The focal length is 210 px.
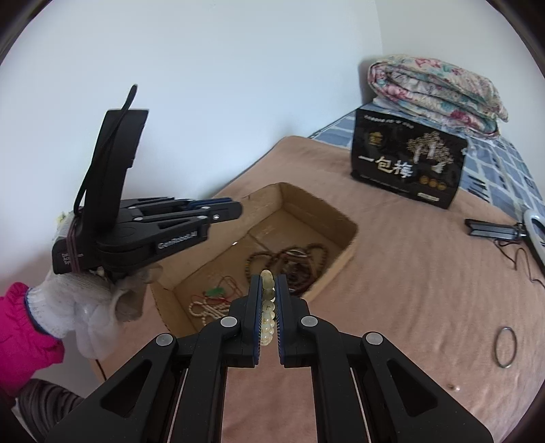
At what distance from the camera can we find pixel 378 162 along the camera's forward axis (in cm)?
34.9

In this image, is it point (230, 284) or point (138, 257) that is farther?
point (230, 284)

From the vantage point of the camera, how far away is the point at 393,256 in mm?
275

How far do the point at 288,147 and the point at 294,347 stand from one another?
537 mm

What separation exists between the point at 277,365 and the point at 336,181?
0.36m

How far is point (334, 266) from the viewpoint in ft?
0.76

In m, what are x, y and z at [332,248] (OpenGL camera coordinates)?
(0.096, -0.033, -0.301)

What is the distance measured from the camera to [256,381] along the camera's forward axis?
197 mm

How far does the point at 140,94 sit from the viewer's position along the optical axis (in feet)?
0.84

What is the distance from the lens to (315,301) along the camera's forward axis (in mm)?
256

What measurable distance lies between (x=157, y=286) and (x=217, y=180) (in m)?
0.28

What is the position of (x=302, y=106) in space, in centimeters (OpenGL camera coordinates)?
(10.8, 37.4, -57.3)

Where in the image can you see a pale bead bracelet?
(267,307)

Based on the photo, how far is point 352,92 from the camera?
0.76m

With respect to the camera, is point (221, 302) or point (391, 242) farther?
point (391, 242)

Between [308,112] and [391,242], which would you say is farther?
[308,112]

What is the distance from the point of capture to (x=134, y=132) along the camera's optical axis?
0.319ft

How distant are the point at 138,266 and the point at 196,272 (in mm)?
210
